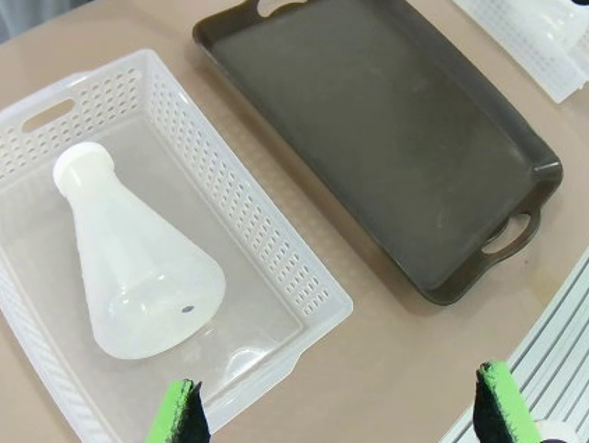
[request] What is the Euclidean distance between the surface at x=510, y=410 and the dark brown tray @ x=387, y=126?
[reply] 46.2 cm.
[request] The dark brown tray @ x=387, y=126 or the surface at x=102, y=417, which one's closer?
[reply] The surface at x=102, y=417.
[request] Is the surface at x=281, y=165 farther from the camera than the surface at x=191, y=285, or is it the other way around?
[reply] The surface at x=281, y=165.
[request] From the surface at x=102, y=417, how far is the surface at x=415, y=398?
[reply] 26.8 cm.
